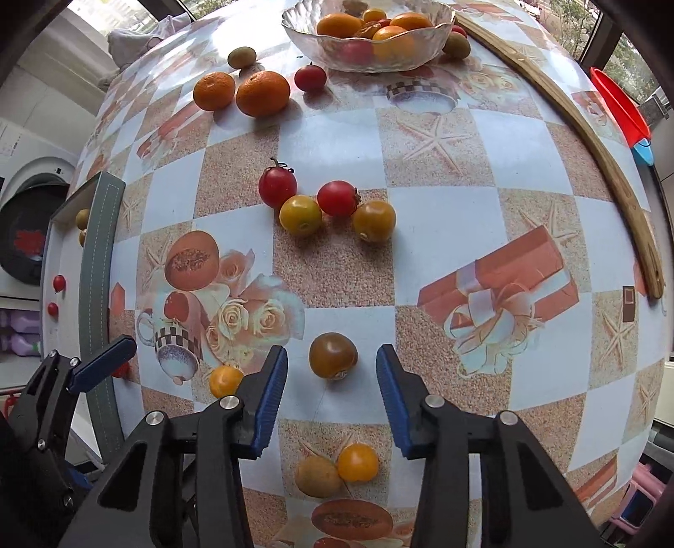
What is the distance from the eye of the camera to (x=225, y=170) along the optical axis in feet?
0.523

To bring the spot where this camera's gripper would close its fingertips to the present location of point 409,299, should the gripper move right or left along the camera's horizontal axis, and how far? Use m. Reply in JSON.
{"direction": "right", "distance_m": 0.038}

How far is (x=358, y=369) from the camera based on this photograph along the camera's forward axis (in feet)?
0.420

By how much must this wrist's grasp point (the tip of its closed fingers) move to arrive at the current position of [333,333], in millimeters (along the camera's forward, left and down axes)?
(-8, 0, -15)

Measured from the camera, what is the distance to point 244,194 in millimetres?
153

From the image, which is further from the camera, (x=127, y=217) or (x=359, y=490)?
(x=127, y=217)

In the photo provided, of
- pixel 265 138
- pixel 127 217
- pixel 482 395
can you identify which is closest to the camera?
pixel 482 395

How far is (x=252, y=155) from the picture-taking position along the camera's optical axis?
0.155 meters

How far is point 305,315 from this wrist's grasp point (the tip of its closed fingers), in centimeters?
2.7

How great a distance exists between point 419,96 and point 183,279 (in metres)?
0.206

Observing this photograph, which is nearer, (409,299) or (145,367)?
(409,299)

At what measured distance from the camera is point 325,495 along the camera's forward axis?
105 millimetres

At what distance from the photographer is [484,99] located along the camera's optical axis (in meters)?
0.122

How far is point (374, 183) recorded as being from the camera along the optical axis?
0.135 m

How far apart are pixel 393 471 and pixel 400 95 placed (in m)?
0.237

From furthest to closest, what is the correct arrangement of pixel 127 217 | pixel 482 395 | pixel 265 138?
pixel 127 217 > pixel 265 138 > pixel 482 395

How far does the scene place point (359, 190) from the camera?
13.7 centimetres

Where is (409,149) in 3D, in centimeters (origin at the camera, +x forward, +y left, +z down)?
(13.2, -4.7, -8.2)

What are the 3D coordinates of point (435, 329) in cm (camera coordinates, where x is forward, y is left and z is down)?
(12.1, -5.2, 2.0)

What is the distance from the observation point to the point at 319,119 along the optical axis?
0.483 ft

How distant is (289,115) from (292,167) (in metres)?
0.048

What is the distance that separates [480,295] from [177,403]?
0.209m

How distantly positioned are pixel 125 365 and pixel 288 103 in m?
0.249

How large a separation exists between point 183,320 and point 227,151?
126 mm

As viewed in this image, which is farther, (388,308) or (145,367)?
(145,367)

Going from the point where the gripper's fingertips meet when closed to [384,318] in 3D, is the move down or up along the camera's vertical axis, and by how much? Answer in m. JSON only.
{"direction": "up", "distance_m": 0.022}

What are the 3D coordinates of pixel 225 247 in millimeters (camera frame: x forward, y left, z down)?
(152, 66, -26)
